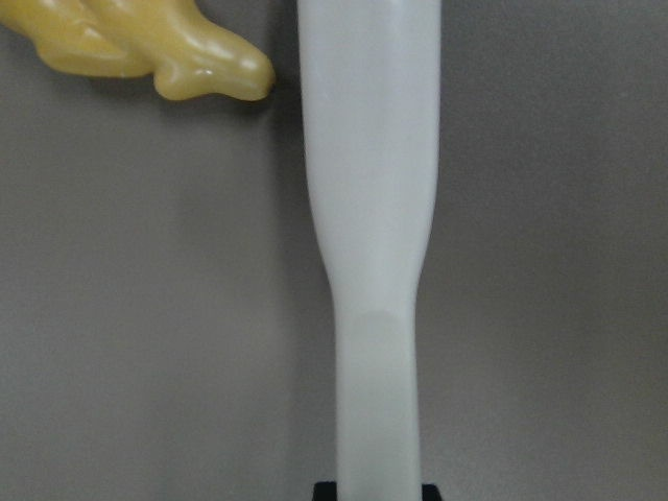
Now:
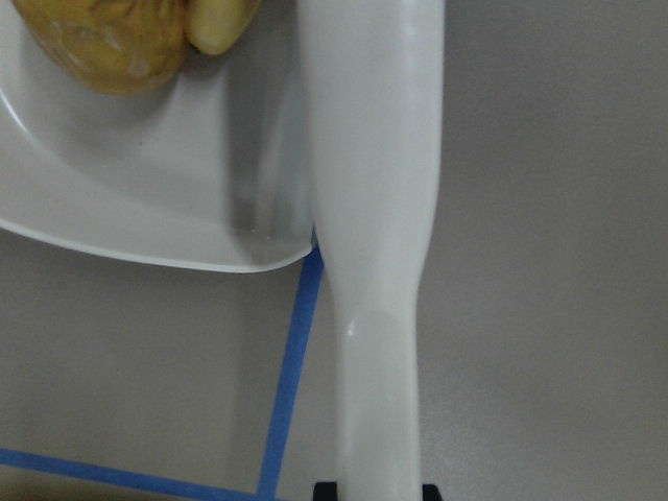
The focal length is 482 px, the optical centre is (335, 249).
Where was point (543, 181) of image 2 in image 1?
[104, 212]
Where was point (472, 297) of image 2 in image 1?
[62, 324]
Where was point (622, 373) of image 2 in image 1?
[214, 411]
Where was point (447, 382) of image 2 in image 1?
[55, 408]
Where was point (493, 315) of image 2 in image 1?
[83, 343]
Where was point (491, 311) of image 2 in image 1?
[81, 338]
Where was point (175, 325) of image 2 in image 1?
out of view
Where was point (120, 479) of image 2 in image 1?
out of view
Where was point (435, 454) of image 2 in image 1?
[57, 481]
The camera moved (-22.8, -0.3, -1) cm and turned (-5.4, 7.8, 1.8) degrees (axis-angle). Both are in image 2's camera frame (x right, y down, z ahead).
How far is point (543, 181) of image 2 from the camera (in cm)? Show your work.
Same point in image 1: (104, 212)
Lens distortion: small
With the camera's turn undone = (104, 212) rotated by (5.4, -7.8, -1.8) degrees = (12, 170)
Parallax in x = 12 - 543 = -531 px
Pixels from centre = 12 - 335 = -323 px
Depth = (focal length × move right - pixels from centre × move ahead) / parallax = (482 × (-22.8) - (-323) × (-1)) / (-531) = (-10989.6 - 323) / (-531) = -11312.6 / (-531) = 21.3 cm
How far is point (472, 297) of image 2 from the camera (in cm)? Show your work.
Same point in image 1: (62, 324)
Lens distortion: small
With the camera's turn undone = (62, 324) rotated by (5.4, -7.8, -1.8) degrees = (-26, 293)
Parallax in x = -26 - 472 = -498 px
Pixels from centre = -26 - 335 = -361 px
Depth = (focal length × move right - pixels from centre × move ahead) / parallax = (482 × (-22.8) - (-361) × (-1)) / (-498) = (-10989.6 - 361) / (-498) = -11350.6 / (-498) = 22.8 cm
